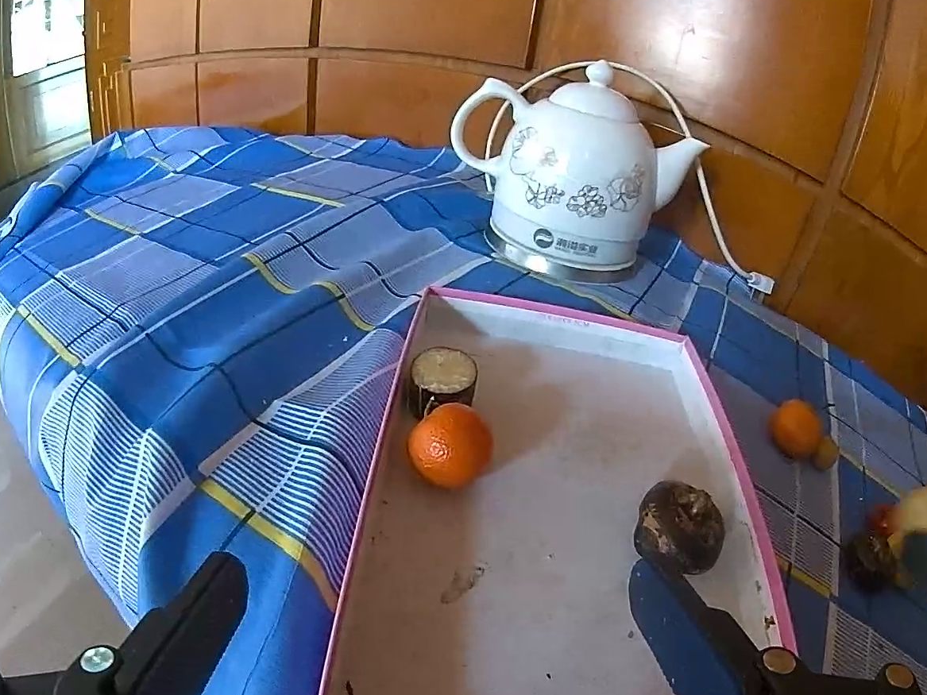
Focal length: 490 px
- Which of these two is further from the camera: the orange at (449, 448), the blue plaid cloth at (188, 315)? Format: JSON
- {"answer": "blue plaid cloth"}
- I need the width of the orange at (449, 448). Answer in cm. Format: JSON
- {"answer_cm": 3.6}
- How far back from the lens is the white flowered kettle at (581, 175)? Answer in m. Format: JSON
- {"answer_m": 0.352}
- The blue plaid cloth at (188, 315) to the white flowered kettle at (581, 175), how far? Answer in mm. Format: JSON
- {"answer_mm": 320}
